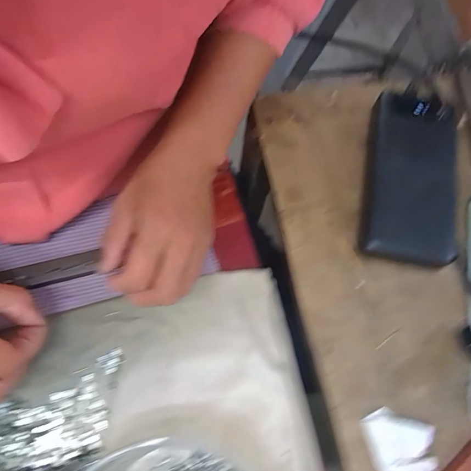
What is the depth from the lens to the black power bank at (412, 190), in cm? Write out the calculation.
Edge pixels: (415, 93), (400, 262)
Actual size parallel to the image plane ≈ 14.4 cm
Size in pixels = √((415 − 400)² + (262 − 93)²) = 170 px
Focal length ≈ 340 px
Depth = focal length × actual size / size in pixels = 340 × 14.4 / 170 = 28.8 cm
